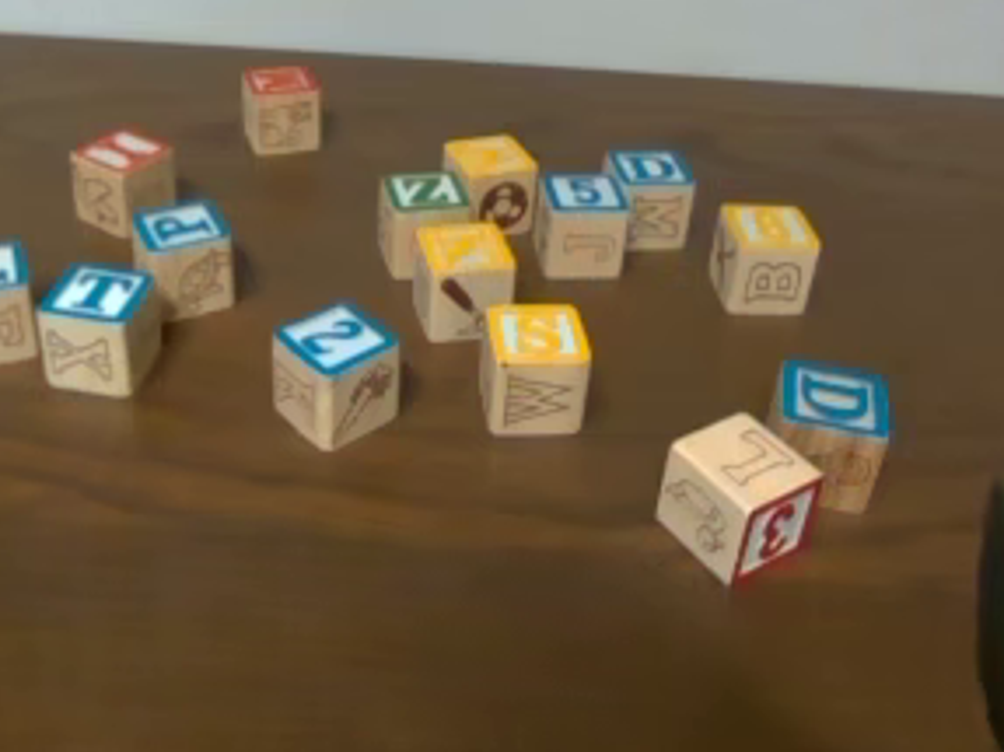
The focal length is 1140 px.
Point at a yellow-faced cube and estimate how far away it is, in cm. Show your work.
Location: (767, 236)
Edge pixels: (711, 258), (816, 258)
Span in pixels = 816 − 711 = 105 px
Physical span ≈ 3.7 cm
Distance from the camera = focal length × physical span / span in pixels = 1140 × 3.7 / 105 = 40.2 cm
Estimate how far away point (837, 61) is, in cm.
60.4
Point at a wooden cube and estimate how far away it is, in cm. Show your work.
Location: (736, 508)
Edge pixels: (681, 438), (795, 551)
Span in pixels = √((795 − 681)² + (551 − 438)²) = 161 px
Physical span ≈ 4.6 cm
Distance from the camera = focal length × physical span / span in pixels = 1140 × 4.6 / 161 = 32.6 cm
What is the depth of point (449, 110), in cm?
56.3
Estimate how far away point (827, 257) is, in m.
0.460
